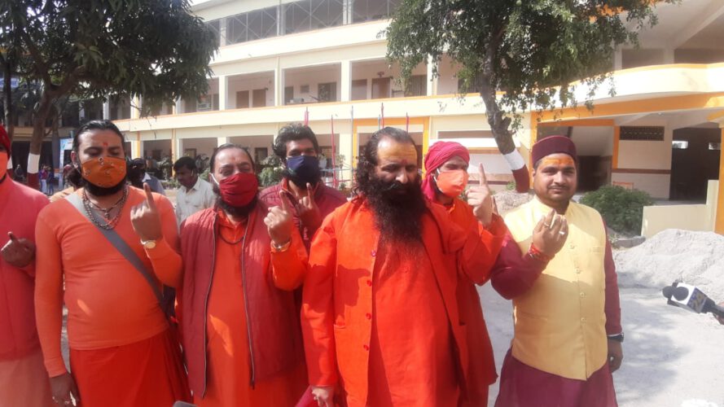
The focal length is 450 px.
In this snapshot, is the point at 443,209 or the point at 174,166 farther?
the point at 174,166

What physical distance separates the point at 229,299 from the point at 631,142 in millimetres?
17103

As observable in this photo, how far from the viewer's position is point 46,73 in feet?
16.9

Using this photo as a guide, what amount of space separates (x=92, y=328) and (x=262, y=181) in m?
15.9

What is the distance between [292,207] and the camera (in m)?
2.49

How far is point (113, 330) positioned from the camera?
2002 mm

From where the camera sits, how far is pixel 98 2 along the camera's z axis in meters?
4.47

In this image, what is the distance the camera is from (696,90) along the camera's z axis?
1072 cm

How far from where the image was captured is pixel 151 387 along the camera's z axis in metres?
2.12

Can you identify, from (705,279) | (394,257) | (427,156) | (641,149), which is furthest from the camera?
(641,149)

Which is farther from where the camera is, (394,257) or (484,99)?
(484,99)

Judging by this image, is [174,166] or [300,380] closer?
[300,380]

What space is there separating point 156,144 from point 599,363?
29.9 m

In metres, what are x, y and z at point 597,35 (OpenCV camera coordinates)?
(3.47, -2.48, 6.55)

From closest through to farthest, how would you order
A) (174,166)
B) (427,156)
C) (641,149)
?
(427,156)
(174,166)
(641,149)

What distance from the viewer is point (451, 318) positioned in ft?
6.11

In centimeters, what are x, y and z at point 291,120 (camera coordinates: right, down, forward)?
(-326, -384, 2047)

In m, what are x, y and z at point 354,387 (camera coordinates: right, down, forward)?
(-0.03, 0.74, 1.80)

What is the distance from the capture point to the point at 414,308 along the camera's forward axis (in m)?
1.81

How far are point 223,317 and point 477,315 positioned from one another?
1206 millimetres

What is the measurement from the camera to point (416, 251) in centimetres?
188

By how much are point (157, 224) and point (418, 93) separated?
18.6 meters

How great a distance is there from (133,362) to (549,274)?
77.0 inches
